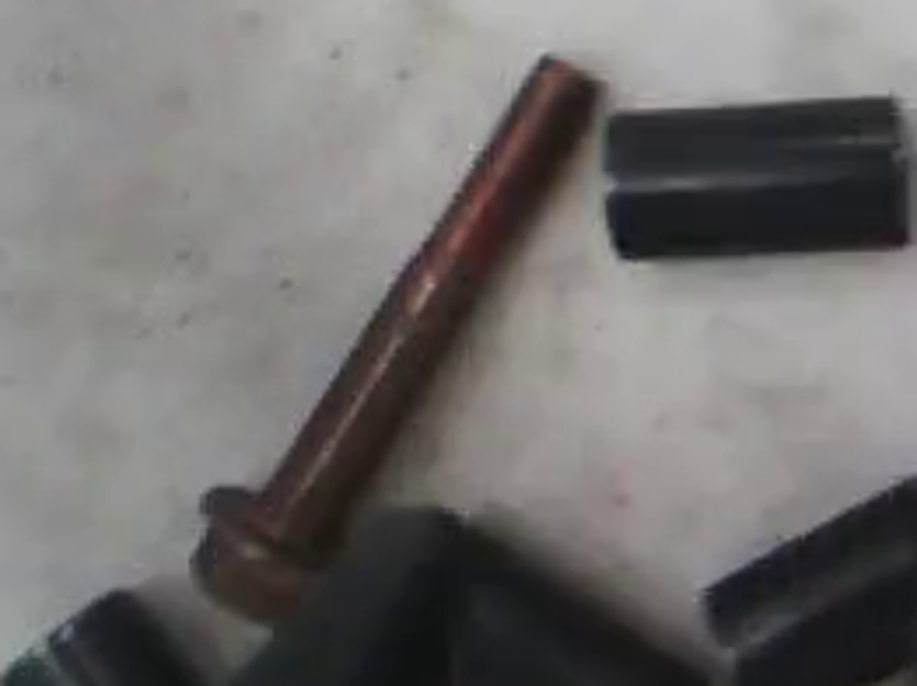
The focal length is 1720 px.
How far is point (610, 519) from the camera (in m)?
0.206
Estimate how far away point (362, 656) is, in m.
0.093
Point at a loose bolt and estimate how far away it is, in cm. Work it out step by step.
Pixel: (400, 337)
Edges: (215, 598), (604, 85)
Apparent size = √((604 − 215)² + (598 − 85)²) = 644 px
True size ≈ 7.4 cm
Depth = focal length × true size ÷ apparent size = 1720 × 7.4 ÷ 644 = 19.8 cm
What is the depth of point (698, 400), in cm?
20.5
